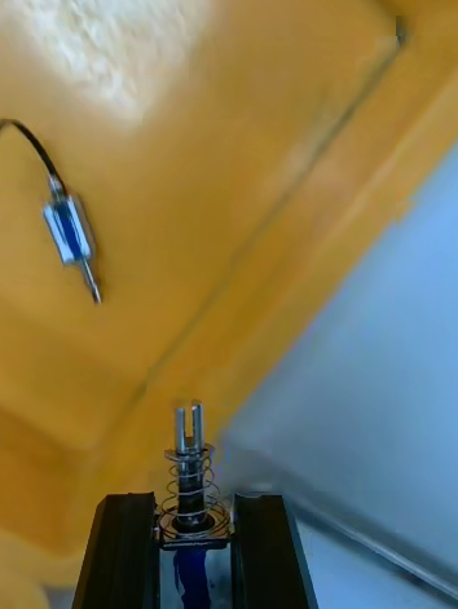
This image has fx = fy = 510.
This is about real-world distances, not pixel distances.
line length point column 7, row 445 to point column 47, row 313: 2.7 inches
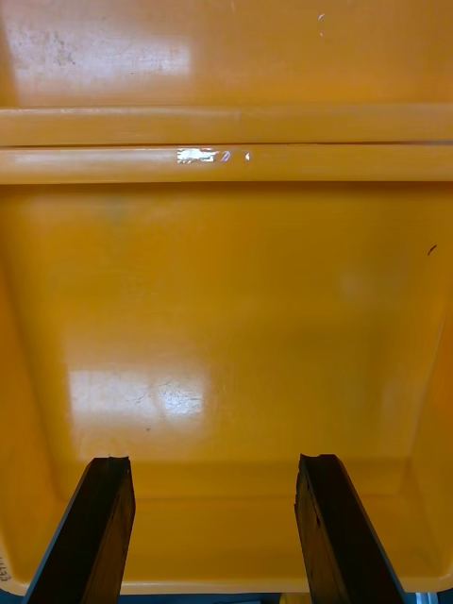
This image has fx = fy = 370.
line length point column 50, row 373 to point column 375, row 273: 9.4 inches
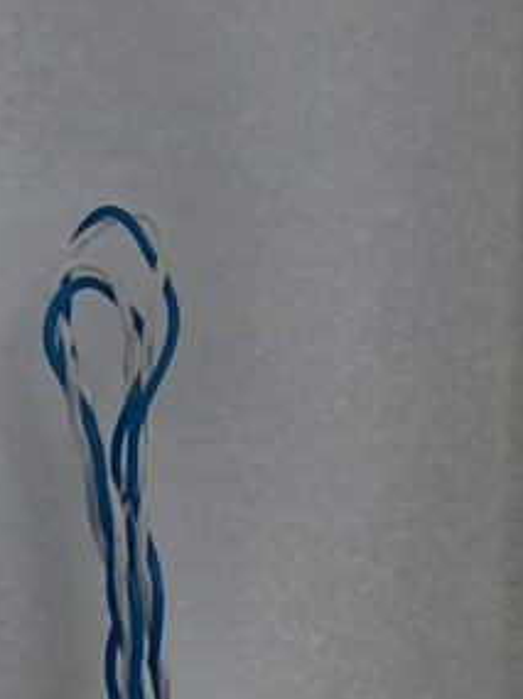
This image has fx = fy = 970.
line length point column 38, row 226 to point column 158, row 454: 1.2 inches
